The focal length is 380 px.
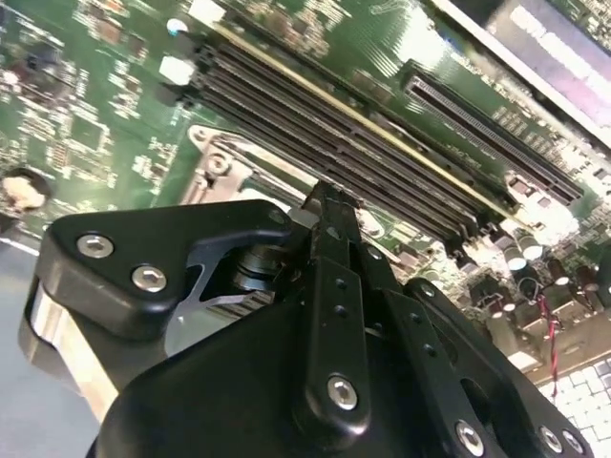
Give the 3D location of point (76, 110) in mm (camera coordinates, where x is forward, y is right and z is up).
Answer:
(164, -99, 51)

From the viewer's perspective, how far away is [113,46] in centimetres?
14.5

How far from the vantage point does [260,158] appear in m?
0.167

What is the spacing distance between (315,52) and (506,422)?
0.420ft

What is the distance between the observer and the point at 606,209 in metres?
0.168

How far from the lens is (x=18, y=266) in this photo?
208 millimetres

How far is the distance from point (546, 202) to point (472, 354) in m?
0.106

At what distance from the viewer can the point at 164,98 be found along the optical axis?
0.137 meters

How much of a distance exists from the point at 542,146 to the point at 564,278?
0.234ft

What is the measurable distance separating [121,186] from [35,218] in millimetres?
65

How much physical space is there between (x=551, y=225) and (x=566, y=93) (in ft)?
0.412

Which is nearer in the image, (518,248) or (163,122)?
(163,122)

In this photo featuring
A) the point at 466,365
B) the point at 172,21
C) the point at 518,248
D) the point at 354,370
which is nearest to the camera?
the point at 354,370

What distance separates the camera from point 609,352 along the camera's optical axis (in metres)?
0.176

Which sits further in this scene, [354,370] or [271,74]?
[271,74]

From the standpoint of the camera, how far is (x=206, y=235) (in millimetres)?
89

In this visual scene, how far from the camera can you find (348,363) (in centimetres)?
6.9

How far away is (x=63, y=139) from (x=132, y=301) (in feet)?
0.483

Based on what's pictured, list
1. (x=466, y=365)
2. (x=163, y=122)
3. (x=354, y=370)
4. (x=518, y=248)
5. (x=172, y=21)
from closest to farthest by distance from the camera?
(x=354, y=370) → (x=466, y=365) → (x=172, y=21) → (x=163, y=122) → (x=518, y=248)

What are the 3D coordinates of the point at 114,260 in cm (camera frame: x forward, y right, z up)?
(7.0, -3.5, -0.6)

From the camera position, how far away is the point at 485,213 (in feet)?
0.546

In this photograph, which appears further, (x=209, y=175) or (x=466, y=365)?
(x=209, y=175)

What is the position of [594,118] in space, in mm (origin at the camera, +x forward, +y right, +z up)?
(75, 58, 22)
